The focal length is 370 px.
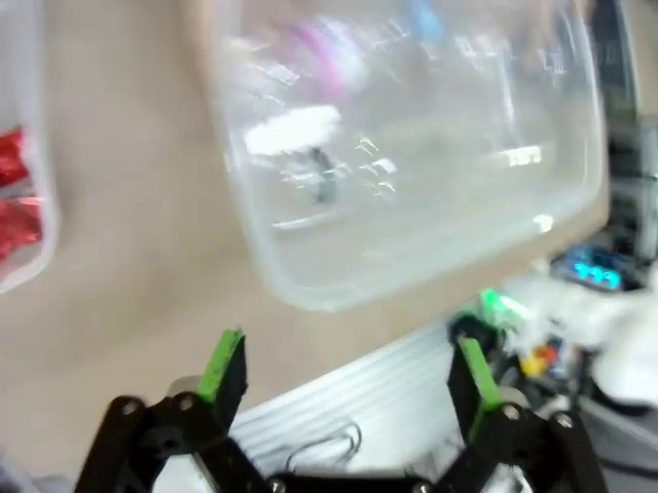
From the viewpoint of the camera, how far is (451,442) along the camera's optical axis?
2.799ft

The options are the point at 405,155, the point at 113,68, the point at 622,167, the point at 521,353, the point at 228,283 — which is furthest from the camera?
the point at 622,167

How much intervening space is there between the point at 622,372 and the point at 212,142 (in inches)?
27.32

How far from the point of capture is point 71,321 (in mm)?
331

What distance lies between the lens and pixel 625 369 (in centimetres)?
45.8

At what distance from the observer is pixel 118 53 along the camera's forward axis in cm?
29.3

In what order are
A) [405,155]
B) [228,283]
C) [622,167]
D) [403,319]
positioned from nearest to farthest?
[228,283] → [405,155] → [403,319] → [622,167]

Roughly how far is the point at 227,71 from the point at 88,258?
0.238 metres

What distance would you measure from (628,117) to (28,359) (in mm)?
1836

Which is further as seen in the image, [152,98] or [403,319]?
[403,319]

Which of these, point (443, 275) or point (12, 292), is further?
point (443, 275)

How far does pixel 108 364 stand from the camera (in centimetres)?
35.6

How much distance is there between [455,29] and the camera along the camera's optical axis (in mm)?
423

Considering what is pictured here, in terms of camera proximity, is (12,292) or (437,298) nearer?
(12,292)

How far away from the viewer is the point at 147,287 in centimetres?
36.0

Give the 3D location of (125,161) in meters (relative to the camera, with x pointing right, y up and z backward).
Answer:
(-0.200, 0.089, -0.324)

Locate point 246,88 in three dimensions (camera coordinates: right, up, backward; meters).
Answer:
(-0.085, 0.167, -0.351)

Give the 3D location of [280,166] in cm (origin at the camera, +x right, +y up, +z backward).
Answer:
(-5.2, 9.0, -38.7)

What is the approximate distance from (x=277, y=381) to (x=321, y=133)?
0.994 ft

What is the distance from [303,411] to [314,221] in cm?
40.2

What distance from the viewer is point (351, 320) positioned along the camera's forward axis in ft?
1.545

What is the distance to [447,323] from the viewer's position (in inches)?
29.04

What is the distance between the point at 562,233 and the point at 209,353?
0.652 m
